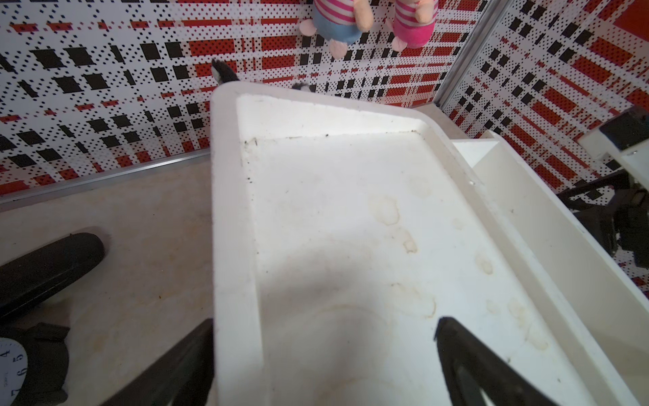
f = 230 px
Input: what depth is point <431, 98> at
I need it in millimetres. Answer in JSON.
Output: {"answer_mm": 739}
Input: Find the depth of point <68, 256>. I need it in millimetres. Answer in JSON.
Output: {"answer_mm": 286}
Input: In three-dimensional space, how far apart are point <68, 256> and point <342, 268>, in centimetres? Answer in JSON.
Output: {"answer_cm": 37.4}
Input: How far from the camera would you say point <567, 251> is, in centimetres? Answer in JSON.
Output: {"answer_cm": 22.9}
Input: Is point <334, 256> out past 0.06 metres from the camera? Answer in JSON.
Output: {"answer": true}
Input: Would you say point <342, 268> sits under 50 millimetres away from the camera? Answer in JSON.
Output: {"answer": false}
